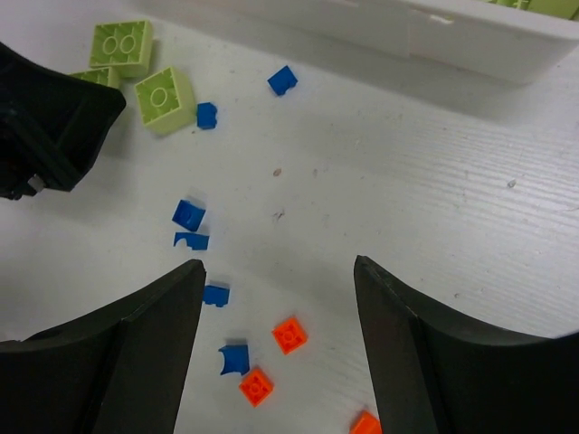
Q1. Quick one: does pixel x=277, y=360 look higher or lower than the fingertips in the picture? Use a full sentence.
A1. In the picture, pixel x=277, y=360 appears lower than the fingertips.

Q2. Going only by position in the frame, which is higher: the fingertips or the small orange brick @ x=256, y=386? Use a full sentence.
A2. In the frame, the fingertips appear higher than the small orange brick @ x=256, y=386.

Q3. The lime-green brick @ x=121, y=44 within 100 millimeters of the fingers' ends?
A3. No

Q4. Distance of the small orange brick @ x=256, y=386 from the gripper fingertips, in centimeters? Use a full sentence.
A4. From the fingertips, the distance to the small orange brick @ x=256, y=386 comes to 10.9 centimeters.

